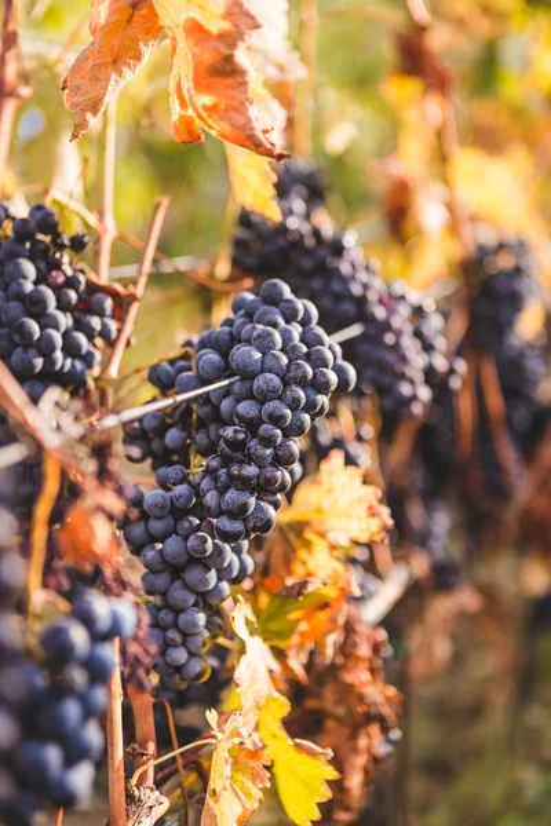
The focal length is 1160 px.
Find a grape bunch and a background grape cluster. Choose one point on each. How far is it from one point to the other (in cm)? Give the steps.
Grape bunch: pixel (234, 470), depth ≈ 51.3 cm
Background grape cluster: pixel (349, 296), depth ≈ 69.6 cm
Gap across the image ≈ 11.4 cm
Depth gap = 69.6 - 51.3 = 18.3 cm
Distance = √(gap across the image² + depth gap²) = √(11.4² + 18.3²) = 21.6 cm
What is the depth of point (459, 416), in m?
0.89
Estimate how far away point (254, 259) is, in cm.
72.6
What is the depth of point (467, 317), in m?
0.89
